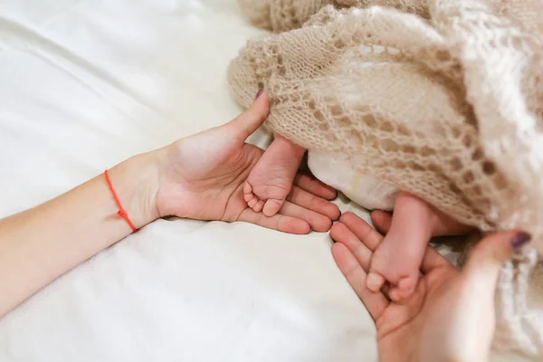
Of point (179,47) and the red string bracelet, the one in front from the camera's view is the red string bracelet.
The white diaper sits 54.3 cm from the camera.
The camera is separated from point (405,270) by 48.6 cm.
